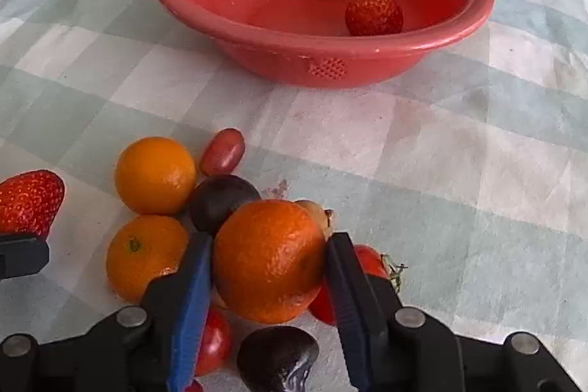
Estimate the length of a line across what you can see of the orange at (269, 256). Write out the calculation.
True size ≈ 4.0 cm
Edges: (262, 325), (275, 199)
Size in the image = sqrt((275 - 262)^2 + (325 - 199)^2) = 127 px
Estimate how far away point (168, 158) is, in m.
0.16
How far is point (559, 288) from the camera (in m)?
0.14
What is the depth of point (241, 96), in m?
0.22
